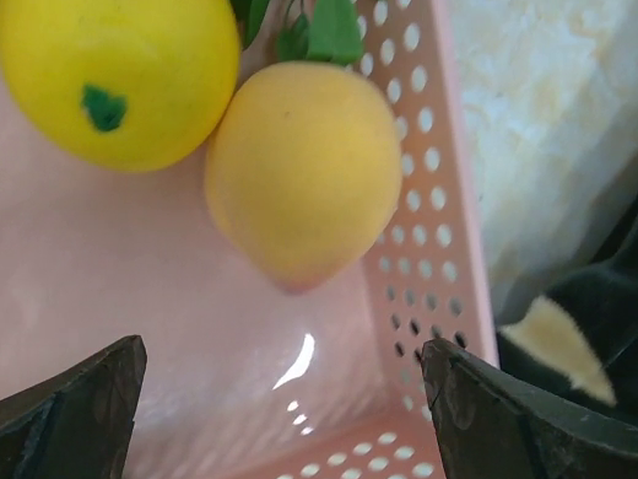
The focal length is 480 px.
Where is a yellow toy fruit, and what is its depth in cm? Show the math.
Position in the image: (123, 76)
Edge pixels: (7, 82), (234, 82)
Apparent size = 234 - 7 = 227 px
Physical size ~ 7.1 cm
Depth = focal length * physical size / apparent size = 480 * 7.1 / 227 = 15.0 cm
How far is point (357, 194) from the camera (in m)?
0.169
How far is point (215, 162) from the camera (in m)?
0.175
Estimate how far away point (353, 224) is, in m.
0.173
